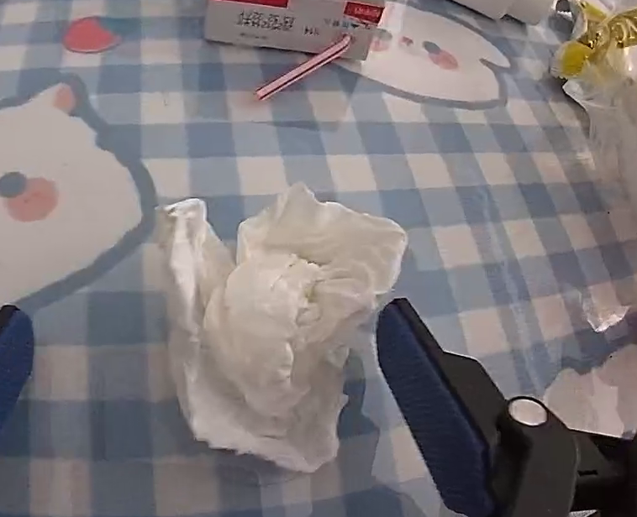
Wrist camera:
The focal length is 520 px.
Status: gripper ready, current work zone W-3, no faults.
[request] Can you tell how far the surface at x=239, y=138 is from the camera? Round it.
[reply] 16cm.
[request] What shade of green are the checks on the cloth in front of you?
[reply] They aren't green; they're blue and white.
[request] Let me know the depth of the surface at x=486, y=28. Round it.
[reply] 23cm.
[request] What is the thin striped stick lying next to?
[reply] It is next to the red and white box.
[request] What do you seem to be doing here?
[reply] I seem to be about to pick up a crumpled white tissue, perhaps to tidy the table.
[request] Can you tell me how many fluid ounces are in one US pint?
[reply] 16 US fluid ounces
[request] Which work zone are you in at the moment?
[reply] I am currently in work zone W-3.
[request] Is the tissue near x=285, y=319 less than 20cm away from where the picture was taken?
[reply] Yes.
